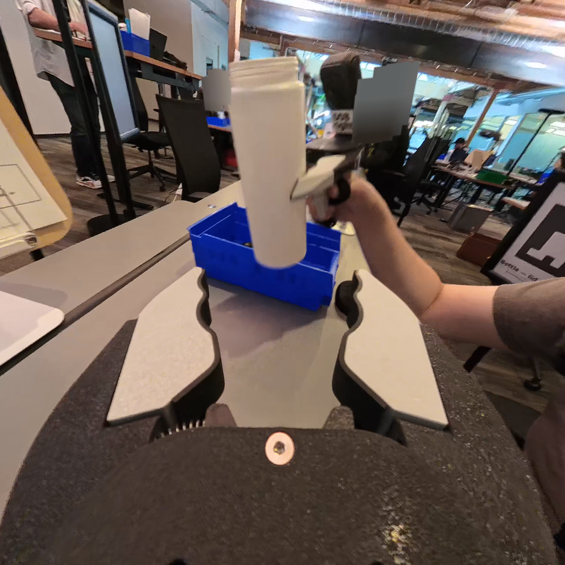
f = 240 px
Input: So how far away from us is pixel (239, 120) in this picture in centimeters?
Output: 21.2 cm
Input: Need the closer of pixel (225, 401) and pixel (82, 153) to the camera.
Output: pixel (225, 401)
Input: Depth comparison between pixel (300, 273) and pixel (50, 209): which is farther?
Output: pixel (300, 273)
Input: Estimate the distance from the camera to pixel (350, 491). Give it in centimeters.
Output: 4.4 cm
Input: I'm checking: pixel (447, 39) further than 200 cm from the camera?
Output: yes
Input: How far is pixel (300, 273) from pixel (239, 120) in centimeters?
Output: 25.8 cm
